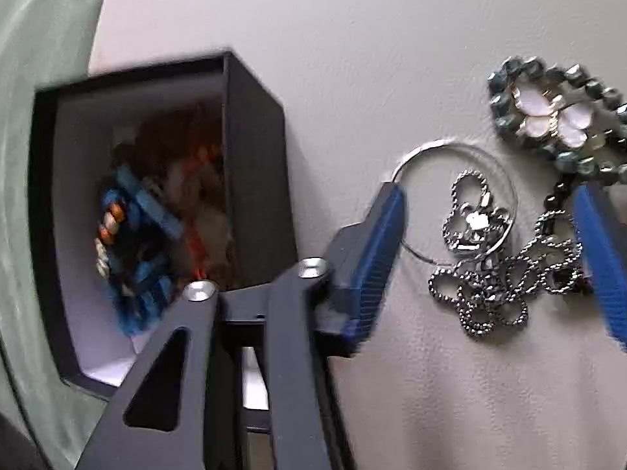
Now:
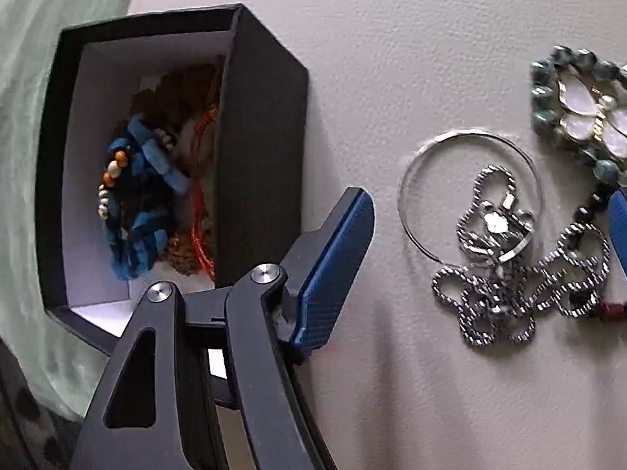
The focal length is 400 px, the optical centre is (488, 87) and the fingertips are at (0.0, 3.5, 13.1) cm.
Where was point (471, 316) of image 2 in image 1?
[469, 309]
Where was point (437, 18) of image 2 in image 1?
[397, 43]
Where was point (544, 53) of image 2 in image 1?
[498, 64]
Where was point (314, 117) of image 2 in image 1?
[294, 150]
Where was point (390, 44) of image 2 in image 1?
[357, 71]
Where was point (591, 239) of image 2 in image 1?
[563, 223]
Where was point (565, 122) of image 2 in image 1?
[523, 124]
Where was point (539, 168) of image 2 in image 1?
[506, 167]
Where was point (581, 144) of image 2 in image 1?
[541, 142]
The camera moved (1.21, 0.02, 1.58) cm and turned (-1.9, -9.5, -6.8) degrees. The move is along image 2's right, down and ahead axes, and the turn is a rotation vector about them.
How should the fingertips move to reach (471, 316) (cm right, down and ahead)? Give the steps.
Match in image 1: (469, 309)
Lens distortion: too large to triangulate
Depth ≈ 12.6 cm
Right of the camera ≈ -0.6 cm
Down from the camera ≈ 8.2 cm
Offset = (right, down, depth) - fingertips = (-0.6, 8.2, 12.6) - (0.0, 3.5, 13.1) = (-0.6, 4.7, -0.5) cm
Would closing now pinch that exact spot? no
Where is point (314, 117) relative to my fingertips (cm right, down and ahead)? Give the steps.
Match in image 1: (294, 150)
Lens distortion: too large to triangulate
Depth ≈ 14.6 cm
Right of the camera ≈ -6.8 cm
Down from the camera ≈ 1.2 cm
Offset = (right, down, depth) - fingertips = (-6.8, 1.2, 14.6) - (0.0, 3.5, 13.1) = (-6.8, -2.3, 1.5) cm
Would closing now pinch that exact spot? no
